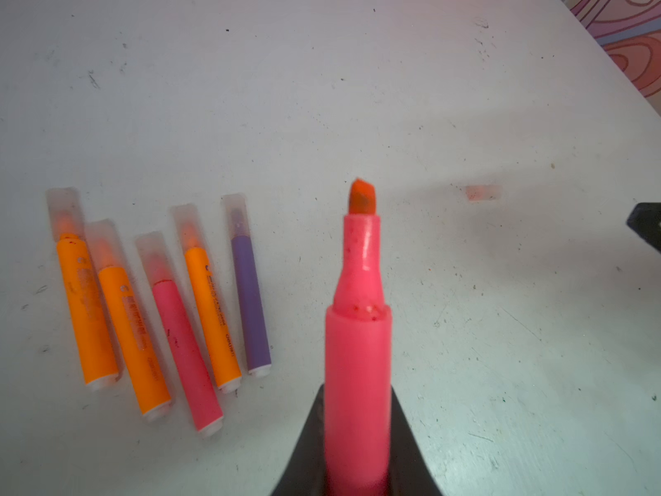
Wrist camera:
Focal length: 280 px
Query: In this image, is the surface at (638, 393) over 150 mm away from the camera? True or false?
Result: true
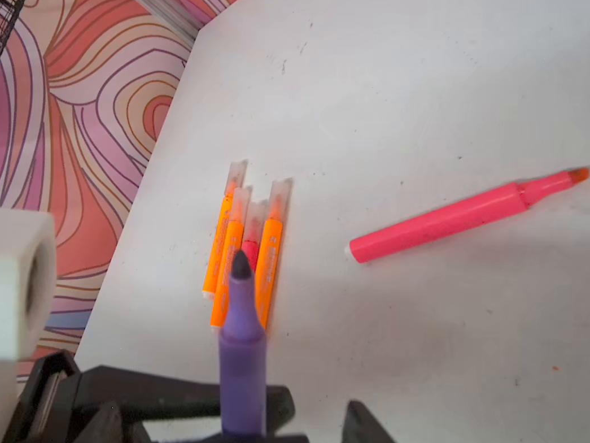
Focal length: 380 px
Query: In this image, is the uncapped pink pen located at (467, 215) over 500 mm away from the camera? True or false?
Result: false
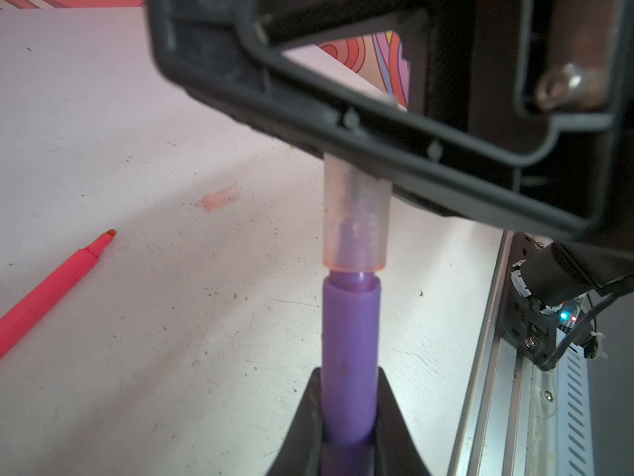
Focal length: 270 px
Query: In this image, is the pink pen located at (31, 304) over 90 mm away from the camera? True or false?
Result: true
